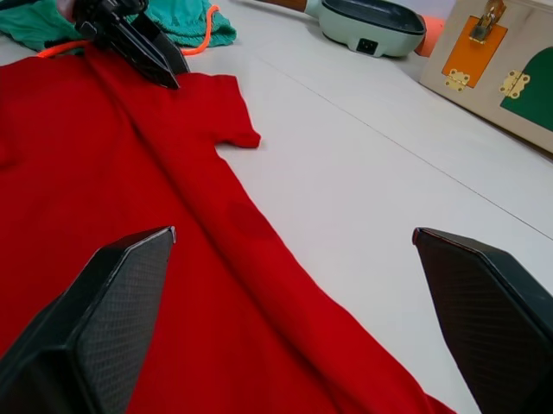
Identify whichever of point (130, 104) and point (229, 296) lies farther from the camera.
Point (130, 104)
Which of the two, point (199, 113) or point (482, 247), is further from the camera?
Point (199, 113)
At what distance from the camera does point (121, 72) appear, in mm?
Approx. 322 mm
